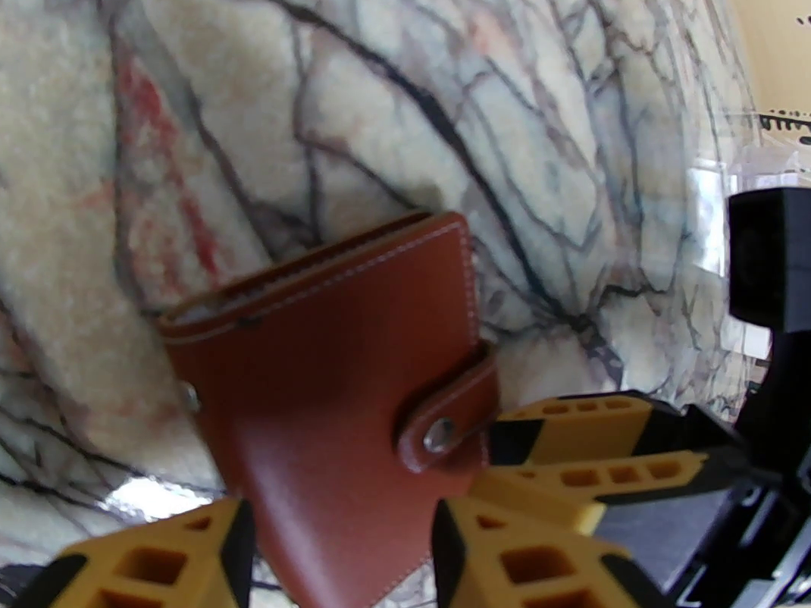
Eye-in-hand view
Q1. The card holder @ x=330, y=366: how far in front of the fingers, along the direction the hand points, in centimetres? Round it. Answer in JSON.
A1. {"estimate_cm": 2}

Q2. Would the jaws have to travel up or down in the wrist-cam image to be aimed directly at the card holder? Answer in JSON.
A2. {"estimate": "up"}

